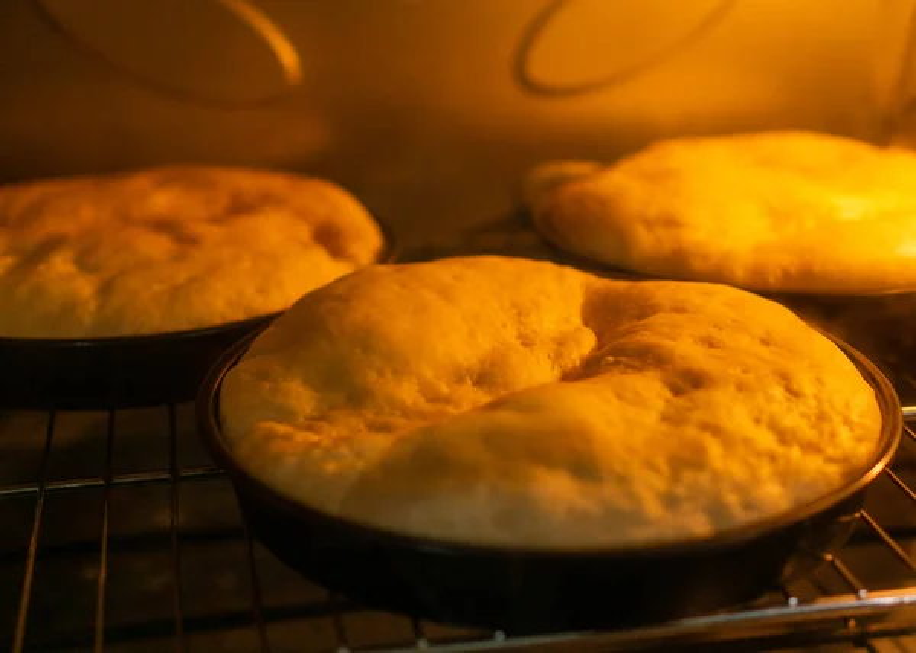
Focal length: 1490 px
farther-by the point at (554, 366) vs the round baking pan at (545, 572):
10.7 cm
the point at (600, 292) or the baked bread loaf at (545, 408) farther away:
the point at (600, 292)
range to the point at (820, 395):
53.9 cm
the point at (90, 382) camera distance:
63.7 cm
